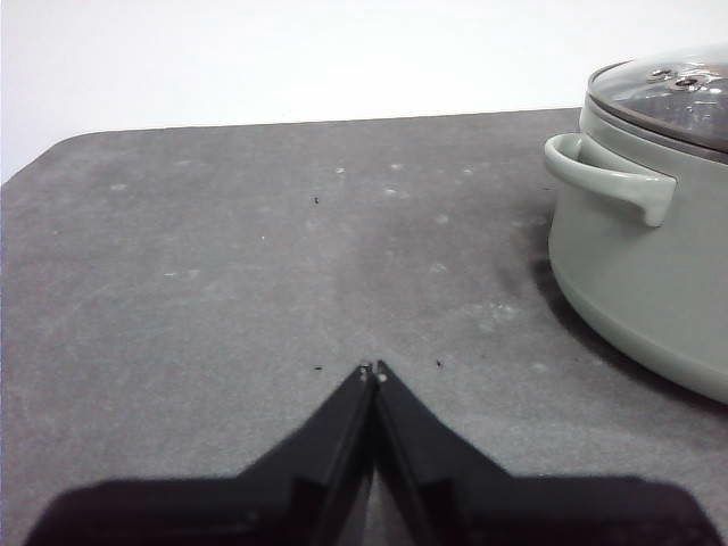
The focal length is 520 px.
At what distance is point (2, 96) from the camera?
2.203ft

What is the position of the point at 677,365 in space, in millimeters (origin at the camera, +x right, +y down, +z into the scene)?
(156, 47, 265)

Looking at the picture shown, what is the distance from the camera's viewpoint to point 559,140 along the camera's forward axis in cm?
28.4

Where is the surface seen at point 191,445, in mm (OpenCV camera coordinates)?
(-92, 88, 264)

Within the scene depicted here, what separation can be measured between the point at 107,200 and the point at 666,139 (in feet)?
1.60

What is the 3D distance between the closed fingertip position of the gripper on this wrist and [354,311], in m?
0.23

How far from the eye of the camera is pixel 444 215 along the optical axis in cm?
47.6

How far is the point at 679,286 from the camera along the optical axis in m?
0.25

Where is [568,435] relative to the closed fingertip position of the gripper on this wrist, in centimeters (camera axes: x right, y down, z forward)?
(10.0, 5.6, 13.3)

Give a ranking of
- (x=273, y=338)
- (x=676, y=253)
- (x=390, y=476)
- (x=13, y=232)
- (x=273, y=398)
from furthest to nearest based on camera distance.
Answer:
(x=13, y=232) → (x=273, y=338) → (x=273, y=398) → (x=676, y=253) → (x=390, y=476)

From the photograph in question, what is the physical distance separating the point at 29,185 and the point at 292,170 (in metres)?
0.28

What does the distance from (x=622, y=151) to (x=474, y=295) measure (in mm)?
145

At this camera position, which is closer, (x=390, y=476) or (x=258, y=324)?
(x=390, y=476)

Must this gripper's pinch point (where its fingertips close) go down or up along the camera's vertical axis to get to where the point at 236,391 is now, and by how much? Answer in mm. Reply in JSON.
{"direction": "down", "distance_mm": 41}

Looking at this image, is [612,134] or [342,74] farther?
[342,74]

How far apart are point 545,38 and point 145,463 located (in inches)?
28.66

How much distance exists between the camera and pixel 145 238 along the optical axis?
451mm

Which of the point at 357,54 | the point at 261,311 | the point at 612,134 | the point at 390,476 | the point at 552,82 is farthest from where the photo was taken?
the point at 552,82

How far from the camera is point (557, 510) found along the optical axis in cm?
5.3

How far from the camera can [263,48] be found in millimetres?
688

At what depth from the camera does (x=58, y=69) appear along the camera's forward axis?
0.67m

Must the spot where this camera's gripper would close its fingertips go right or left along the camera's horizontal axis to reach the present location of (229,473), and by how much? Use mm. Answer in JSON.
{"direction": "left", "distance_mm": 69}

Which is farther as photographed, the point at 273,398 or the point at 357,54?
the point at 357,54

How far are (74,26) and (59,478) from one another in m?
0.61

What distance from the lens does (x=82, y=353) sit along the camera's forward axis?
325 mm

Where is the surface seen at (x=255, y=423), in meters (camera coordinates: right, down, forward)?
(-0.062, 0.080, 0.275)

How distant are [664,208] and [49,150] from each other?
705mm
